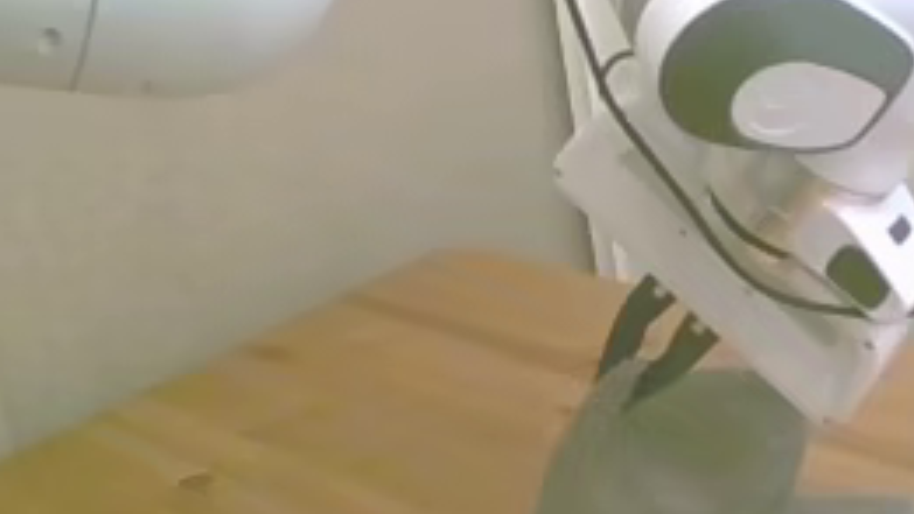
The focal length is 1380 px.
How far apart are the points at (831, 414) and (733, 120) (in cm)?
20.9
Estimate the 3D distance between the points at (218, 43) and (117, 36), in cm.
3.1
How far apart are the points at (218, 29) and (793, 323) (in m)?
0.350
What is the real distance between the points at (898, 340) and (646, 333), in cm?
14.2
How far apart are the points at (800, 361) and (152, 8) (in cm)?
38.5
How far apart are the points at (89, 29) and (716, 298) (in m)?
0.359
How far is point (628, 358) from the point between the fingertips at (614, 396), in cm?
3.9
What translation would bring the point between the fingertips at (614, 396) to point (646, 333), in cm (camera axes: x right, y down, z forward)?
1.8, -4.2, -3.8
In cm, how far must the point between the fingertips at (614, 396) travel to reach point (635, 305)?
7.1
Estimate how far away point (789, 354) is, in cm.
68.5
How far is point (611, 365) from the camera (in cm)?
75.2
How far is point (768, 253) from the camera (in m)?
0.665
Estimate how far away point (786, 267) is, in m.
0.671
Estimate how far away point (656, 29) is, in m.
0.546
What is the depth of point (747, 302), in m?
0.688
